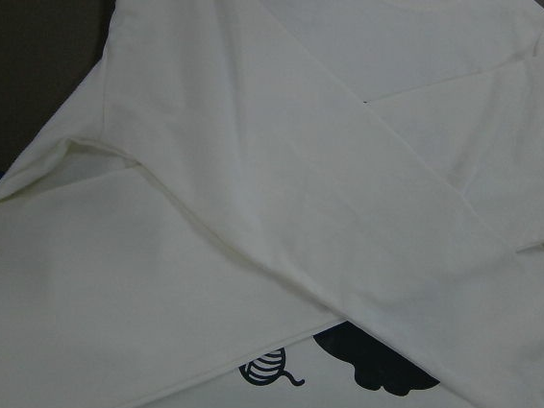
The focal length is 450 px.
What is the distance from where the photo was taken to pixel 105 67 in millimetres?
251

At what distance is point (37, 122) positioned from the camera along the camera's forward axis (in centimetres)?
23.3

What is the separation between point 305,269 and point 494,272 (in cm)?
17.7

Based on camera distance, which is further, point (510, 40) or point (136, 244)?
point (510, 40)

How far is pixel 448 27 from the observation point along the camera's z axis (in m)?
0.379

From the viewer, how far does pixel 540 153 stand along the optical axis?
41.2 centimetres

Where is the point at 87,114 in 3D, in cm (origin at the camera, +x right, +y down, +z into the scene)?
(-10.1, -4.9, 24.4)

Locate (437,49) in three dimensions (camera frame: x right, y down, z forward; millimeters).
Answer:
(137, -128, 370)

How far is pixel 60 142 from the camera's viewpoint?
23.6 cm

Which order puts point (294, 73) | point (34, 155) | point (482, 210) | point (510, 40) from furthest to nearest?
point (510, 40)
point (482, 210)
point (294, 73)
point (34, 155)

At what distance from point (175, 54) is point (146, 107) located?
0.128 feet

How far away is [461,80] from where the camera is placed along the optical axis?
14.88 inches

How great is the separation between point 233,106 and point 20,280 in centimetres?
15.4

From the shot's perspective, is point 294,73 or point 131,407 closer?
point 131,407

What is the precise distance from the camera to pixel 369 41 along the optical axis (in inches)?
13.33

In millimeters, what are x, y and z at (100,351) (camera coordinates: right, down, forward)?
(-89, 77, 232)

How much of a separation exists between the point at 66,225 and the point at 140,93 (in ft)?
0.279

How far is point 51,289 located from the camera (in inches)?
8.90

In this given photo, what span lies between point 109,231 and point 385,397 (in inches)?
8.37

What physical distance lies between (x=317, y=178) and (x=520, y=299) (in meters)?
0.215

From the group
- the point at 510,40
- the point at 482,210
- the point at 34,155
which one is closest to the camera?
the point at 34,155

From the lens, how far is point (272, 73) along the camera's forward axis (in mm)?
298

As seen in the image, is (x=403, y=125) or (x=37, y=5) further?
(x=403, y=125)
